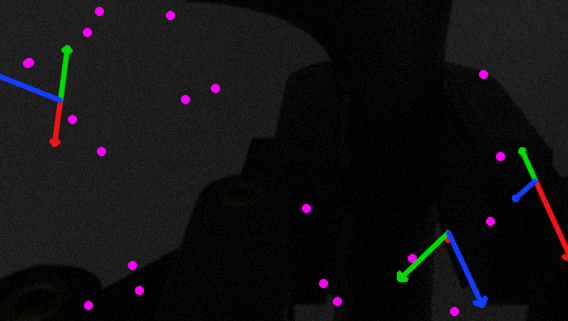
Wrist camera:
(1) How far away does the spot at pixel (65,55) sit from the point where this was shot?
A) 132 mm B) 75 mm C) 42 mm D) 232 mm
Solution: D)
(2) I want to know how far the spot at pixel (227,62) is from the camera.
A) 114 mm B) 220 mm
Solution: B)
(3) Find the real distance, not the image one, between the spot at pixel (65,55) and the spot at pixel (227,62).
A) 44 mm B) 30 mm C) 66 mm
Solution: C)
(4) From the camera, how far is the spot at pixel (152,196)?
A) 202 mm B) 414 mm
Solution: A)
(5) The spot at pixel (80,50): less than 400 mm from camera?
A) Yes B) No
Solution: A)
